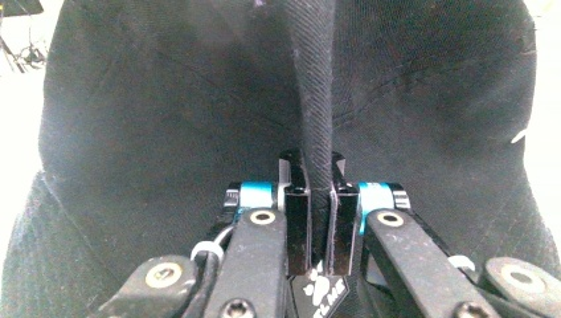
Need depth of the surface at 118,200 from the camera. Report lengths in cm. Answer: 15.4cm
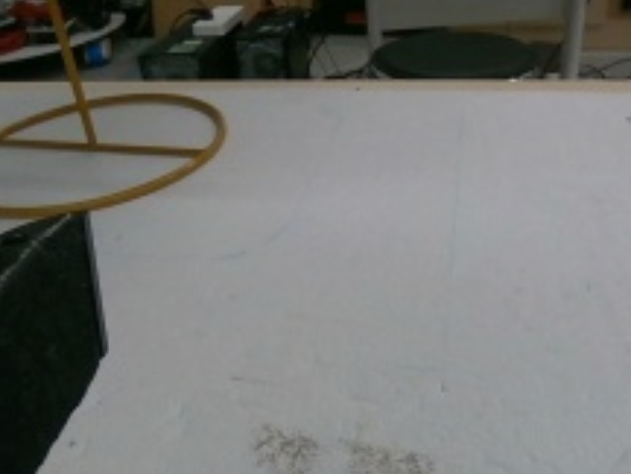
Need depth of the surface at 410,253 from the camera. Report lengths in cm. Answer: 25.9cm
